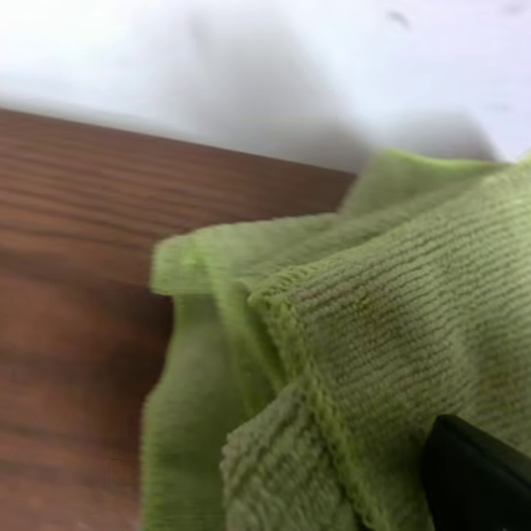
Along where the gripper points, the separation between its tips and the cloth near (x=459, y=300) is 32 millimetres.
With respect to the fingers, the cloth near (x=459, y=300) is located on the right.
